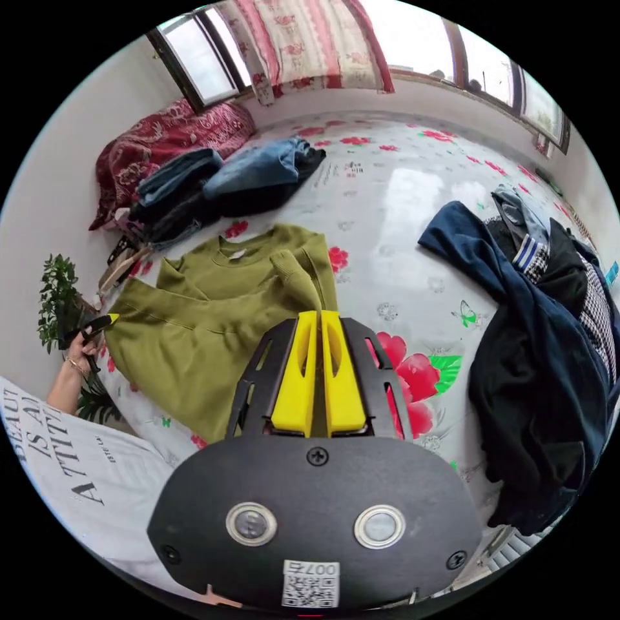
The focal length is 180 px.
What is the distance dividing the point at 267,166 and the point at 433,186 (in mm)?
531

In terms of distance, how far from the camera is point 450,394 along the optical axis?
241 millimetres

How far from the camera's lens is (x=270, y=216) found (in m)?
0.511

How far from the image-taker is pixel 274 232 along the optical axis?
17.57 inches

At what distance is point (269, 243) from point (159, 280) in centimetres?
38.1

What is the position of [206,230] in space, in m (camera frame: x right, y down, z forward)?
(-0.393, -0.323, 0.578)

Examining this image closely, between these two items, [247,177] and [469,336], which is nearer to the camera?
[469,336]

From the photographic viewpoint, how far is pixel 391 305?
0.328 metres

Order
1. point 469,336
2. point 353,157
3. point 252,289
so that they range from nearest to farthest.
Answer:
point 469,336, point 252,289, point 353,157

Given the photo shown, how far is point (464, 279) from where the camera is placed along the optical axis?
307 mm

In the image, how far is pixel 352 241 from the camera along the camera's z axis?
402 mm

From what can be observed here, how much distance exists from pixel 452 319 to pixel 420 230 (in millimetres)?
236

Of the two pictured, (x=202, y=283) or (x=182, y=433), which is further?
(x=202, y=283)

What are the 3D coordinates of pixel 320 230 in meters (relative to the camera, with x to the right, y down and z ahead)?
(0.026, -0.222, 0.439)

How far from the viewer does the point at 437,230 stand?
32.9 cm

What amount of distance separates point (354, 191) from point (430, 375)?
53.7cm

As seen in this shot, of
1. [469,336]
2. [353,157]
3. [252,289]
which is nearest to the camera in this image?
[469,336]

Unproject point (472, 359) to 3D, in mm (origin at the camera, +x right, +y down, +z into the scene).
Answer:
(299, 79, 251)

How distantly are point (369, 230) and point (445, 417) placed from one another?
0.430 meters

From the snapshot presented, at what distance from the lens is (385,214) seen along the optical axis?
417 millimetres

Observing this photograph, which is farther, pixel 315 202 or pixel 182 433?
pixel 315 202

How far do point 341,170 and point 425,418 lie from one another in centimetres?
77.8

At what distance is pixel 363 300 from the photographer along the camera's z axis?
1.129 ft
